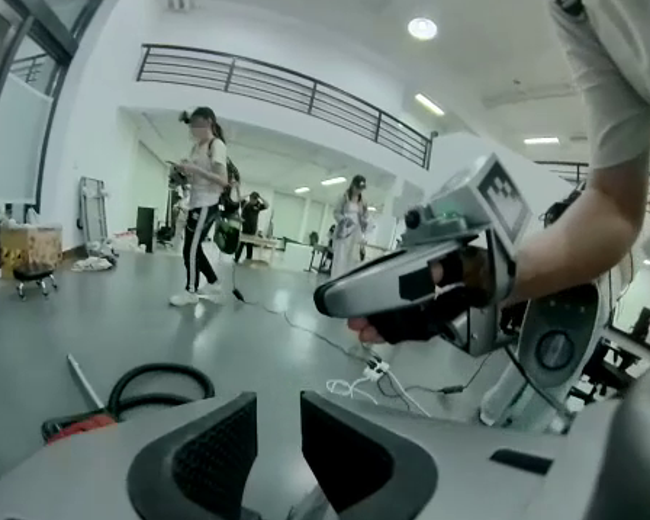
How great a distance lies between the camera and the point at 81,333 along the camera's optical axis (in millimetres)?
721

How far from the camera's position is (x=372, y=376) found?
1.220 metres

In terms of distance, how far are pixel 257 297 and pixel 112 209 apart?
3.341 metres

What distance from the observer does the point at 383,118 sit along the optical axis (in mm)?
4674

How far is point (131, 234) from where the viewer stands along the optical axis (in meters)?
3.496

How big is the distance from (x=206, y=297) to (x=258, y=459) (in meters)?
1.625

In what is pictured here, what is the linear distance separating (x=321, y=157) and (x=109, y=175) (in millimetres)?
4087

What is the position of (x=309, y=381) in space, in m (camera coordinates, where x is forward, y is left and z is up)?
(1.049, 0.064, -0.639)

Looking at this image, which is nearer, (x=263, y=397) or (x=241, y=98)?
(x=263, y=397)

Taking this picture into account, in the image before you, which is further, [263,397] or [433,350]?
[433,350]

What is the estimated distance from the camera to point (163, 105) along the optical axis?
101.29 inches

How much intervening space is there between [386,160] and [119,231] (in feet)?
18.897

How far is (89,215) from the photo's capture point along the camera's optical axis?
1.941m

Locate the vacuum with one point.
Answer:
[80, 426]

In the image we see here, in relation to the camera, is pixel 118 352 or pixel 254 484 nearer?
pixel 254 484

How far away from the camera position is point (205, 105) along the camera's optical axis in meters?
2.906

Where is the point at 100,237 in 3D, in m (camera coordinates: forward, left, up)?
(2.236, 3.254, 0.460)

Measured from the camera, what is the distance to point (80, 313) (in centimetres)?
87.4
